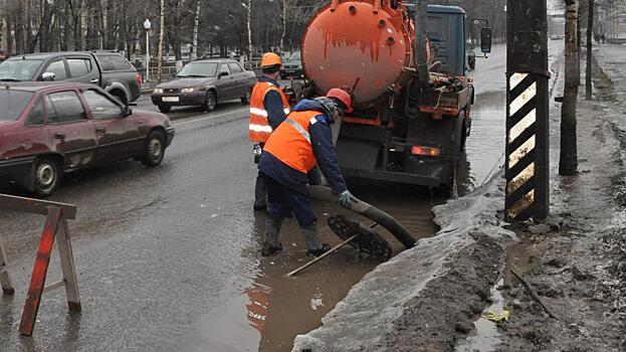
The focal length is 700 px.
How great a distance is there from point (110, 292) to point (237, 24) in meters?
54.1

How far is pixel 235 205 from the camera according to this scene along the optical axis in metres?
8.70

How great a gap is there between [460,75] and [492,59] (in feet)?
159

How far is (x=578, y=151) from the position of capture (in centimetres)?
1183

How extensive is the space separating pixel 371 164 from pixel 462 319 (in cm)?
418

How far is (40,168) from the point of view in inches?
347

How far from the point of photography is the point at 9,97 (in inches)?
361

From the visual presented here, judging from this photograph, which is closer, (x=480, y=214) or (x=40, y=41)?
(x=480, y=214)

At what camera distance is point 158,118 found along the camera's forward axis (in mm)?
11305

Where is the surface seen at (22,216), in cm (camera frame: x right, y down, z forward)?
(-330, 46, 792)

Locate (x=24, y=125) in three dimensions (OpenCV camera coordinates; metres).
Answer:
(-3.60, -0.63, 8.68)

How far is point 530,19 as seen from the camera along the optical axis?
23.0 feet

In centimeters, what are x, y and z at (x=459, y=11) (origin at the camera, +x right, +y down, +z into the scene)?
(234, -262, 1109)

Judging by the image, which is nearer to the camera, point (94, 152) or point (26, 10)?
point (94, 152)

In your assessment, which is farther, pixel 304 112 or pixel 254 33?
pixel 254 33

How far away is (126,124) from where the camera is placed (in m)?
10.5

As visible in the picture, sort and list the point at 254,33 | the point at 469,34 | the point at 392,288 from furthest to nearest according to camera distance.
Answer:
the point at 254,33 → the point at 469,34 → the point at 392,288

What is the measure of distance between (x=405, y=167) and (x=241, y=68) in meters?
14.9

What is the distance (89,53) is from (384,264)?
13426 millimetres

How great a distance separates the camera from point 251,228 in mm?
7684

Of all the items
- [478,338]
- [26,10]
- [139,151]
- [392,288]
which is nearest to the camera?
[478,338]

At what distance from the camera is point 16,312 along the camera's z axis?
520 cm

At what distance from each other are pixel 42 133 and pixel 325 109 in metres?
4.39
